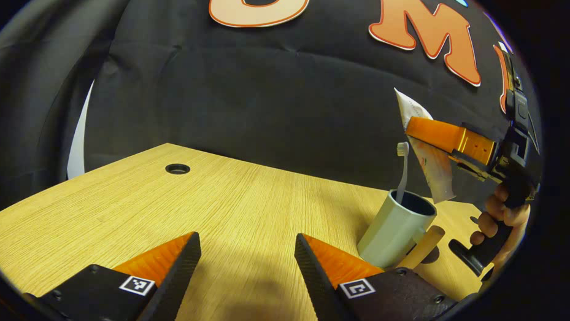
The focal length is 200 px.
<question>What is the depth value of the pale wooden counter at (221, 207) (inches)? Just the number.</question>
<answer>11.7</answer>
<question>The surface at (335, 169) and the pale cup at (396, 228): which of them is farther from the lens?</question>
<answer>surface at (335, 169)</answer>
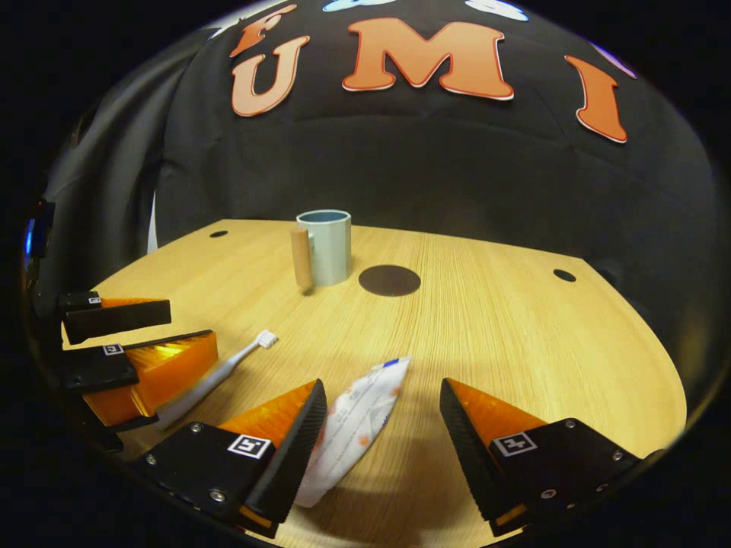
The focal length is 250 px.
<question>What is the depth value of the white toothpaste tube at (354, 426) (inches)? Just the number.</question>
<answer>5.5</answer>
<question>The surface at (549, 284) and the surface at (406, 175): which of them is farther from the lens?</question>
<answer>surface at (406, 175)</answer>
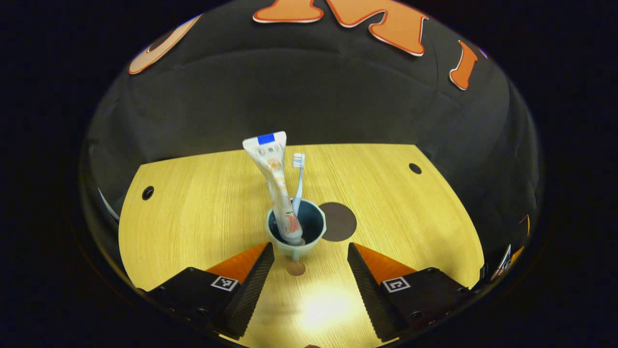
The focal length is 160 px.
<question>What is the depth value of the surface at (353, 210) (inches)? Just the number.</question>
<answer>11.7</answer>
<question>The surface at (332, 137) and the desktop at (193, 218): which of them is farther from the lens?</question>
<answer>surface at (332, 137)</answer>
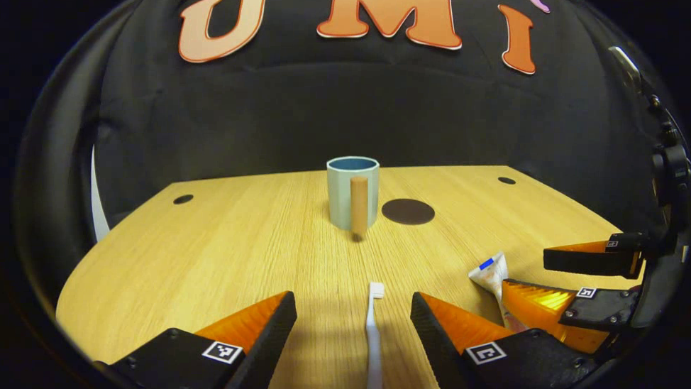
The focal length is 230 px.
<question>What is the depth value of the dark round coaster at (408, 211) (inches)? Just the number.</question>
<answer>15.1</answer>
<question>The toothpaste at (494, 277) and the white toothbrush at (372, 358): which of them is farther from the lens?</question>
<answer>toothpaste</answer>
